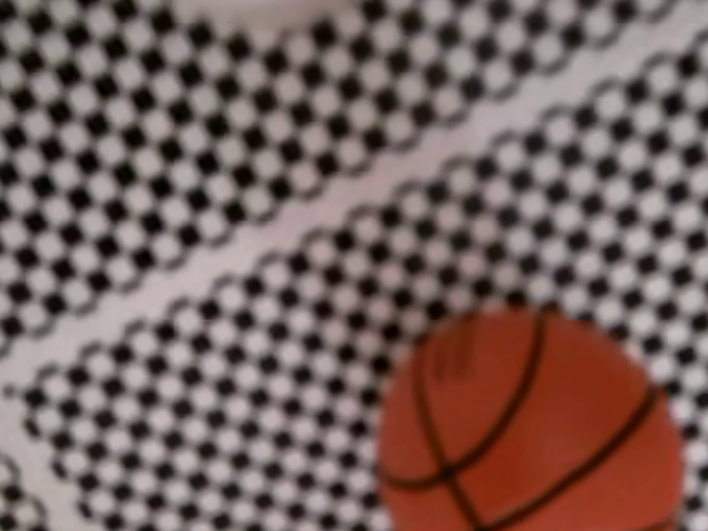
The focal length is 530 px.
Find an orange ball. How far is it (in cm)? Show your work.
Pixel: (531, 459)
Edge pixels: (378, 453), (681, 470)
Span in the image = √((681 - 378)² + (470 - 453)²) = 303 px
Actual span ≈ 5.1 cm
Distance from the camera = focal length · actual span / span in the image = 530 · 5.1 / 303 = 8.9 cm
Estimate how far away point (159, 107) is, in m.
0.126
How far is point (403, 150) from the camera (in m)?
0.128
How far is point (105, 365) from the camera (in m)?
0.135
